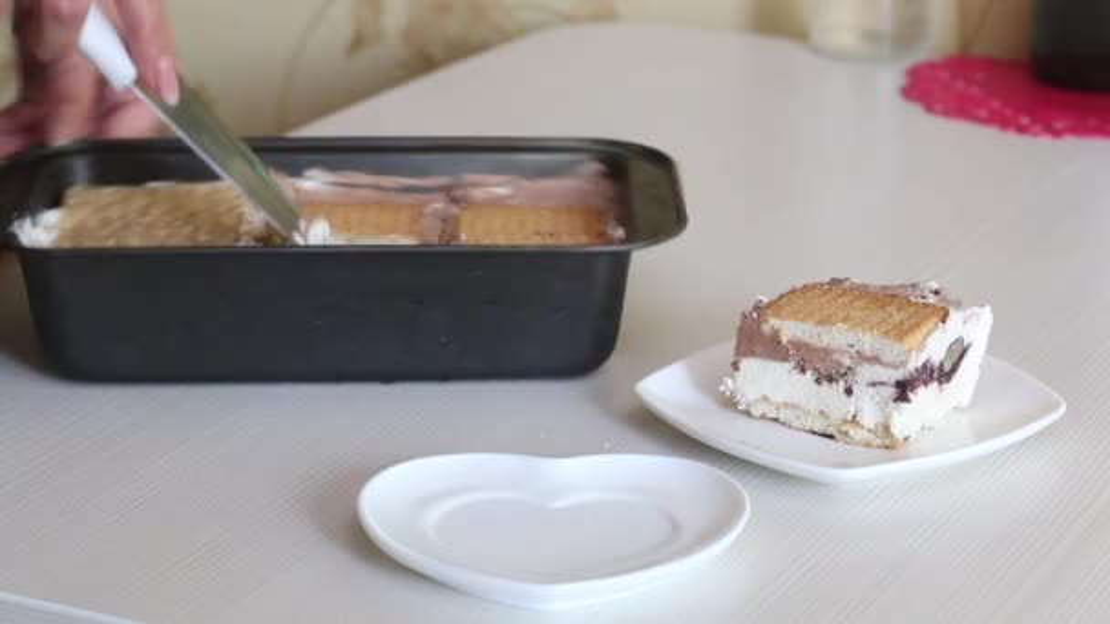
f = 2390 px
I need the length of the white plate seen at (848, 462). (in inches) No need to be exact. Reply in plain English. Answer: A ruler laid along the white plate seen at (848, 462) would read about 6 inches.
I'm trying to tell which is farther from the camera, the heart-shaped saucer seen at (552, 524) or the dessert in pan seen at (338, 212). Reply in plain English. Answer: Ranking the heart-shaped saucer seen at (552, 524) and the dessert in pan seen at (338, 212) by depth, the farther comes out as the dessert in pan.
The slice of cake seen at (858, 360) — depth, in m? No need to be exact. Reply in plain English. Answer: Seen from the camera, the slice of cake seen at (858, 360) lies at a depth of 0.84 metres.
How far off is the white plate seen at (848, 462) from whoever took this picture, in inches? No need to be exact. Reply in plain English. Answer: The camera sees the white plate seen at (848, 462) at a depth of 33 inches.
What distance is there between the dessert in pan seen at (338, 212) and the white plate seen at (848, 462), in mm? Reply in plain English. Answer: Straight-line distance, the dessert in pan seen at (338, 212) to the white plate seen at (848, 462): 249 millimetres.
